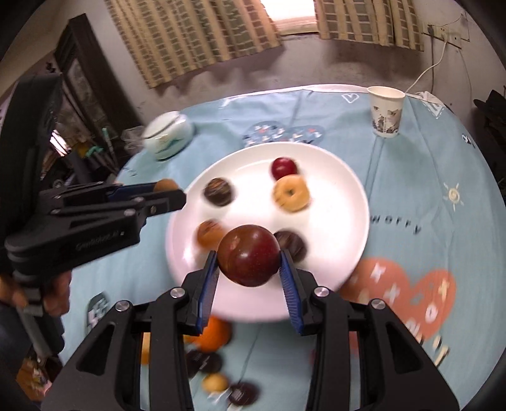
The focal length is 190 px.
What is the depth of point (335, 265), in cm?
17.7
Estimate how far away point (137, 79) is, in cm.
101.1
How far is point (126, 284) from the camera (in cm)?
25.7
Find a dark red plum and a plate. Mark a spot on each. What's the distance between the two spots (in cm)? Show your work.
Dark red plum: at (249, 255), depth ≈ 10.0 cm
Plate: at (332, 177), depth ≈ 24.0 cm
Difference across the image ≈ 12.7 cm
Depth difference = 24.0 − 10.0 = 14.0 cm
Straight-line distance = √(difference across the image² + depth difference²) = √(12.7² + 14.0²) = 18.9 cm
